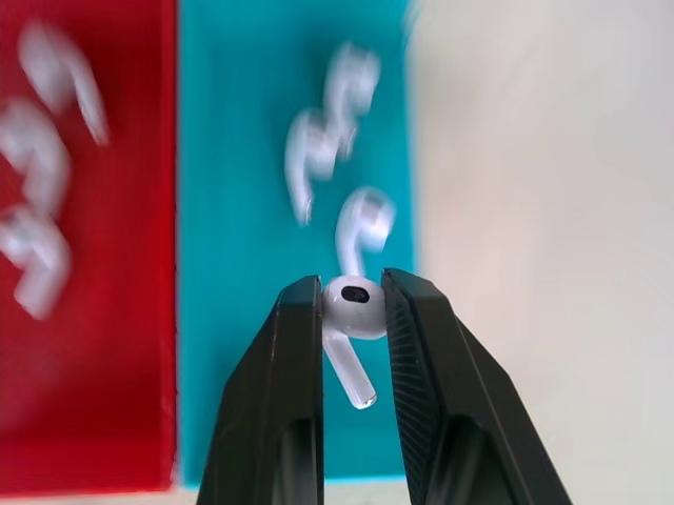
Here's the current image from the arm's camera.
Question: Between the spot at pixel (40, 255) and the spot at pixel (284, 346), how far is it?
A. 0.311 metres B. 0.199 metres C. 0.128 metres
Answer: C.

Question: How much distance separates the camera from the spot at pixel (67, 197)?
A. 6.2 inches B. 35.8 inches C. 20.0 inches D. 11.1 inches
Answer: A.

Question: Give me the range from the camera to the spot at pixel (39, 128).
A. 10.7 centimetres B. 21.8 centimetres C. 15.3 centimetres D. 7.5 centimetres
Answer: C.

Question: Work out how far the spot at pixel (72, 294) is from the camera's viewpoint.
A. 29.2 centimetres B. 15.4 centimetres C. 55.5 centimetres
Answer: B.

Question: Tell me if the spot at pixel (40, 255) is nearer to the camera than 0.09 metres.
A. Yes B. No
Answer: B.

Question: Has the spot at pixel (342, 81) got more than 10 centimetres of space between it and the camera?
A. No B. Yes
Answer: B.

